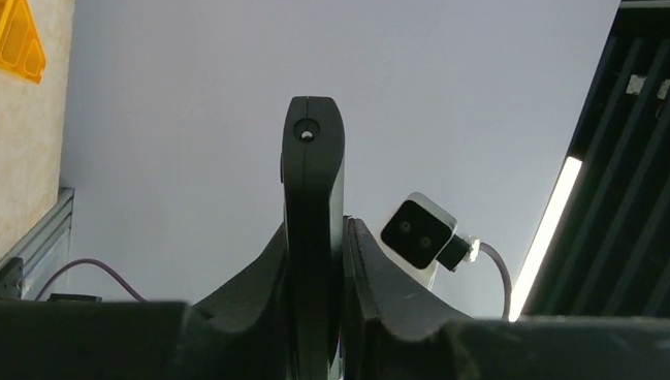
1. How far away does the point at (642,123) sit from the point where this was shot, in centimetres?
Maybe 209.3 centimetres.
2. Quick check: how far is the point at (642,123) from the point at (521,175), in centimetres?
Roughly 159.5 centimetres.
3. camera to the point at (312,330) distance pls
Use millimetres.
Depth: 107 millimetres.
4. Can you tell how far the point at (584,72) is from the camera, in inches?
I'd estimate 34.3 inches.
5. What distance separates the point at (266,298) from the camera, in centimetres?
I'd estimate 8.6 centimetres.
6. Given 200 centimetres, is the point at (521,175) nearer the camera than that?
Yes.
